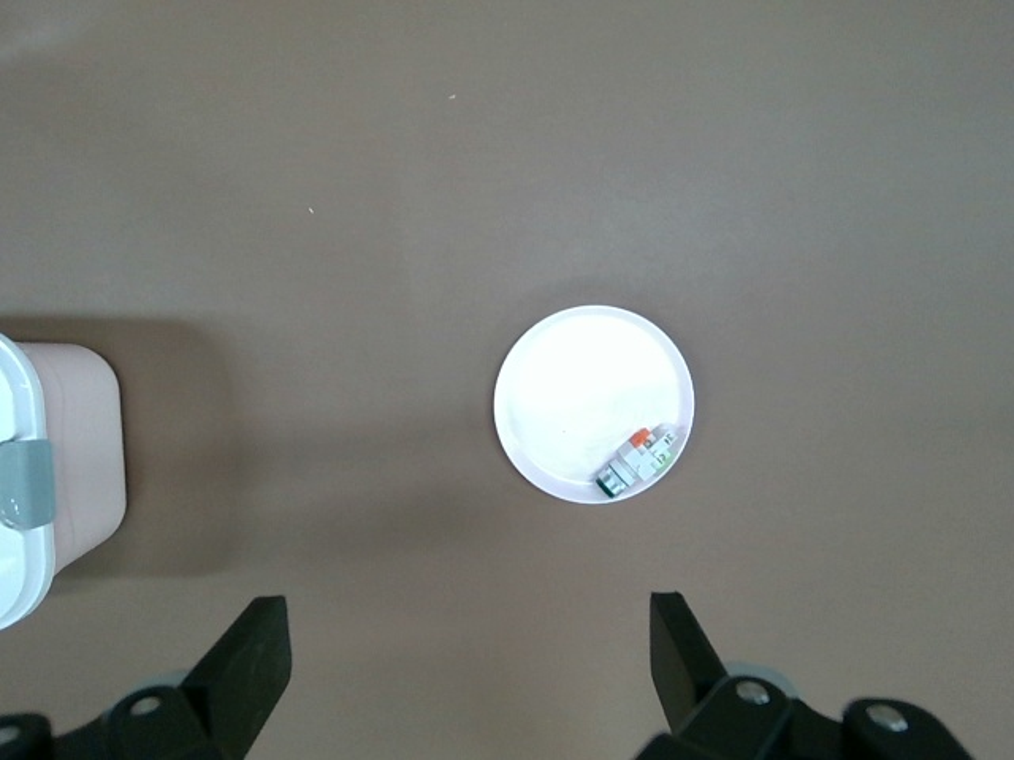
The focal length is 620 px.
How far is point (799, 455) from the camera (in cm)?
58.2
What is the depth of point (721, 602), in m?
0.598
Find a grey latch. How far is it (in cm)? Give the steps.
Location: (26, 459)
Opposite edges: (27, 440), (27, 529)
Size in pixels = 529 - 440 = 89 px
Actual size ≈ 6.4 cm
Distance from the camera = focal length × actual size / size in pixels = 620 × 6.4 / 89 = 44.6 cm
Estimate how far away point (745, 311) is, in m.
0.570
